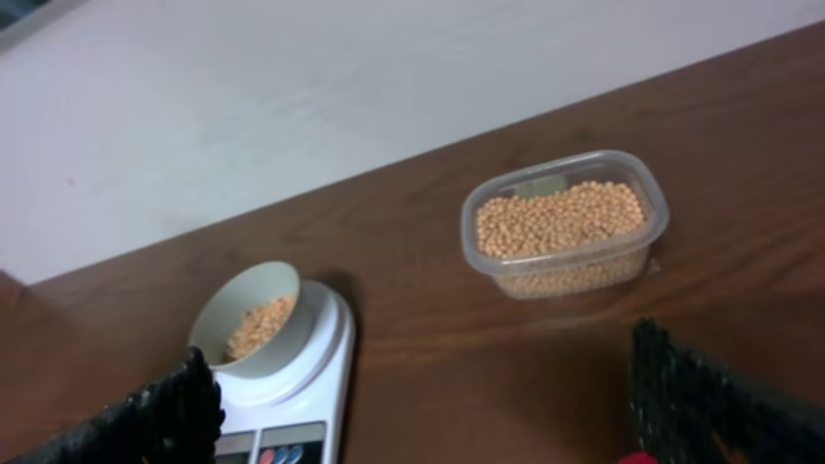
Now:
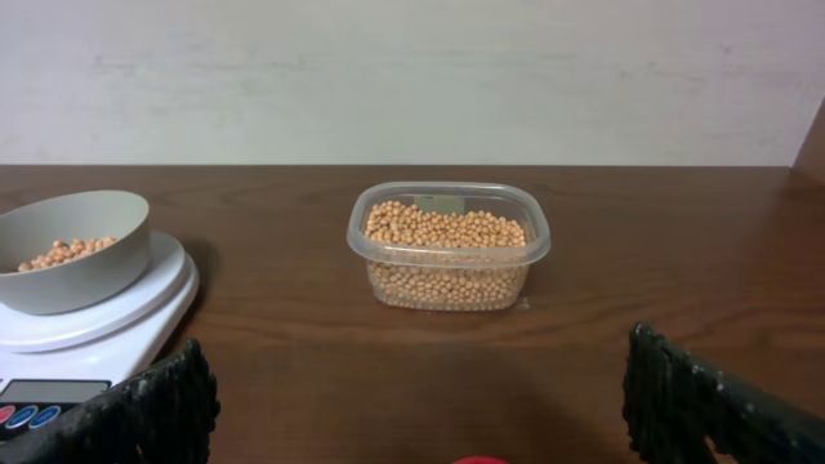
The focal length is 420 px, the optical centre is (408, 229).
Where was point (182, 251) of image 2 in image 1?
[332, 294]
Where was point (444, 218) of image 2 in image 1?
[548, 199]
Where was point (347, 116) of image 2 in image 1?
[421, 106]
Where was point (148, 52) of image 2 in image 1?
[237, 115]
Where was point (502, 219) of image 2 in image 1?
[609, 185]
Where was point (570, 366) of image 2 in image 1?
[718, 328]
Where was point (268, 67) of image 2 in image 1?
[336, 89]
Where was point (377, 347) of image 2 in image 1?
[520, 344]
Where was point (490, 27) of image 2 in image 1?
out of view
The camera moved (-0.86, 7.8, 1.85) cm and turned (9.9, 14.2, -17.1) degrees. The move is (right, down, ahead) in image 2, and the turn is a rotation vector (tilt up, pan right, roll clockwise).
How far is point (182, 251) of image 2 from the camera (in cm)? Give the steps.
In image 1: (332, 294)
Lens distortion: small
With the camera's turn undone = (332, 294) rotated by (-9.9, -14.2, 17.1) degrees = (182, 334)
Shift in y = 334 - 251 = 83 px
Pixels from centre = 334 - 229 = 105 px
Depth = (focal length * move down - pixels from centre * move ahead) / shift = (420 * 7.8 - 105 * 1.85) / 83 = (3276 - 194.25) / 83 = 3081.75 / 83 = 37.1 cm
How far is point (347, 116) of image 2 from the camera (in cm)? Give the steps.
In image 1: (421, 106)
Lens distortion: small
With the camera's turn undone = (421, 106) rotated by (-9.9, -14.2, 17.1) degrees = (343, 174)
Shift in y = 174 - 116 = 58 px
Pixels from centre = 174 - 229 = -55 px
Depth = (focal length * move down - pixels from centre * move ahead) / shift = (420 * 7.8 - (-55) * 1.85) / 58 = (3276 - (-101.75)) / 58 = 3377.75 / 58 = 58.2 cm
